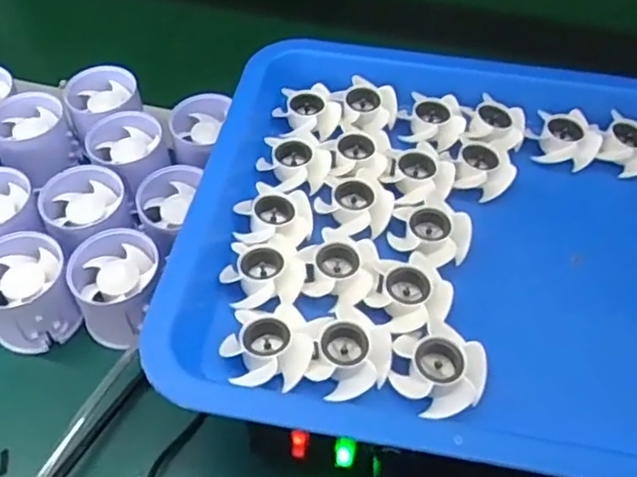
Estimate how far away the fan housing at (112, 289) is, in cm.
38.9
